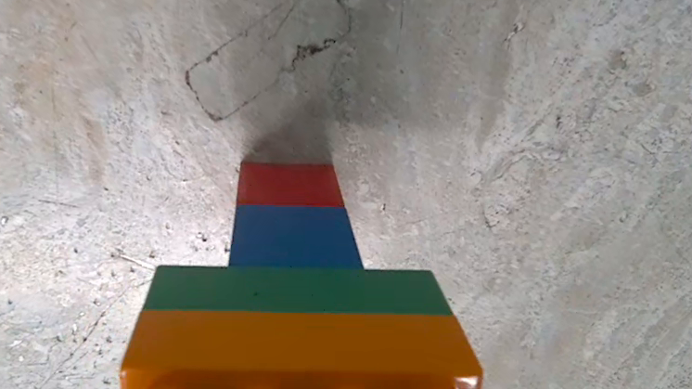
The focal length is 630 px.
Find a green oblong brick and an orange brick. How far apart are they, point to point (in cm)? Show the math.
Green oblong brick: pixel (185, 289), depth ≈ 13.0 cm
Orange brick: pixel (235, 382), depth ≈ 10.9 cm
Difference in the image plane ≈ 1.8 cm
Depth difference = 13.0 - 10.9 = 2.1 cm
Total distance = √(difference in the image plane² + depth difference²) = √(1.8² + 2.1²) = 2.8 cm
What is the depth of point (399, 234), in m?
0.226
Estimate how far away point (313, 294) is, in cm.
13.1
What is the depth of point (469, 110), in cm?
21.1
